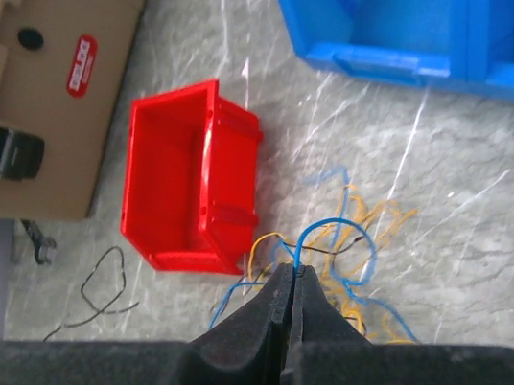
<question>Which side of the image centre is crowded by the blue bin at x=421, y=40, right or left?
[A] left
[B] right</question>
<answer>B</answer>
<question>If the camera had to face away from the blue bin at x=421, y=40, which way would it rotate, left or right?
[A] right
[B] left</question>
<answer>B</answer>
